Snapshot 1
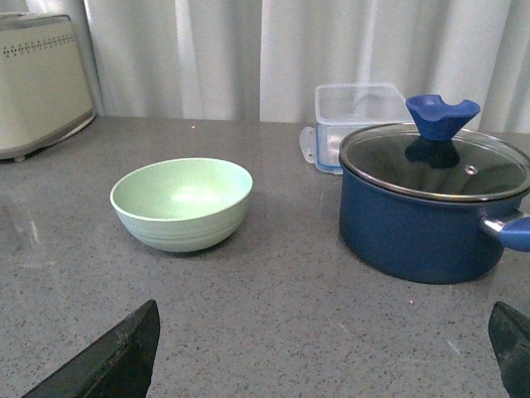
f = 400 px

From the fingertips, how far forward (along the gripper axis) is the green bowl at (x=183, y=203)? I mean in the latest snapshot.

Something like 31.8 cm.

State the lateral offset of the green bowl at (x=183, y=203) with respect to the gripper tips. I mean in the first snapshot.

Should be 11.9 cm left.

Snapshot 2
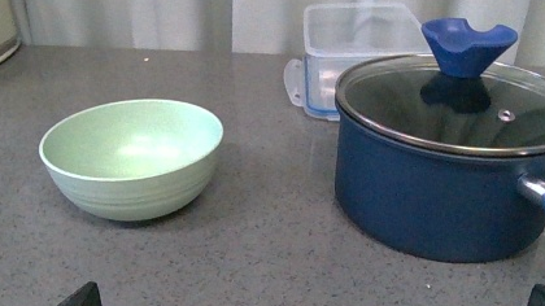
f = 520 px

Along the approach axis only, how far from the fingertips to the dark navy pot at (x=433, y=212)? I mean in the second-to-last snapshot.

Estimated 19.3 cm.

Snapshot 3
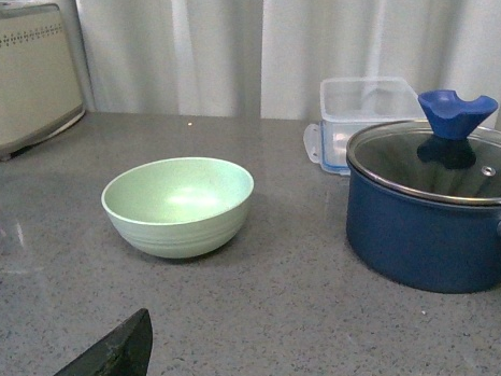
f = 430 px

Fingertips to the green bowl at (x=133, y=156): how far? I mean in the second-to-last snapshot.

That's about 36.4 cm.

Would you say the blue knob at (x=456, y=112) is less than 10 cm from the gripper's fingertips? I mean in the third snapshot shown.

no

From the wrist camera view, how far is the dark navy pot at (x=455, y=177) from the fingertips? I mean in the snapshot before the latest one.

Approximately 23.5 cm.

